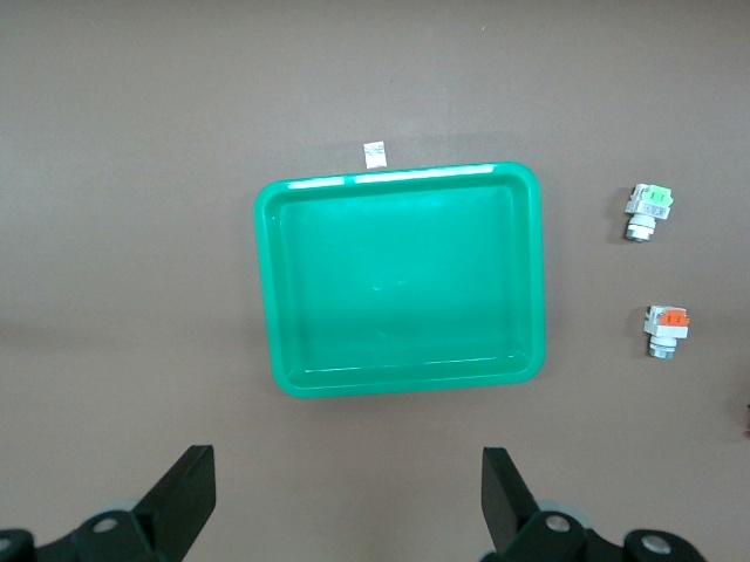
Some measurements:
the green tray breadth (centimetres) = 33.1
